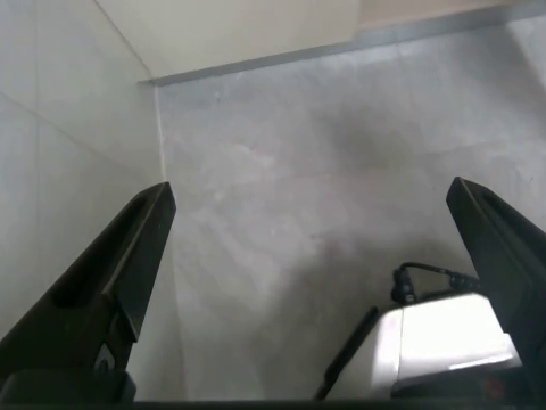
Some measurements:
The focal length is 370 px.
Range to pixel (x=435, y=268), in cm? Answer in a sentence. The camera's distance to pixel (x=435, y=268) comes out to 69.1 centimeters.
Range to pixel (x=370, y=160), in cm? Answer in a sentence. The camera's distance to pixel (x=370, y=160) comes out to 76.0 centimeters.
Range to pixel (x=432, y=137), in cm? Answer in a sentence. The camera's distance to pixel (x=432, y=137) comes out to 75.6 centimeters.
